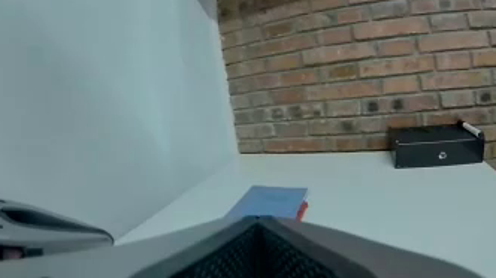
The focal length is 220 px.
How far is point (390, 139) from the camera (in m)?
0.656
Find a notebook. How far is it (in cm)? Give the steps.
Location: (268, 205)
Edges: (236, 202), (307, 202)
Apparent span = 307 − 236 = 71 px
Real span ≈ 15.9 cm
Depth = focal length × real span / apparent span = 220 × 15.9 / 71 = 49.3 cm
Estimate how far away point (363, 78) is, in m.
0.674
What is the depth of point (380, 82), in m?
0.656
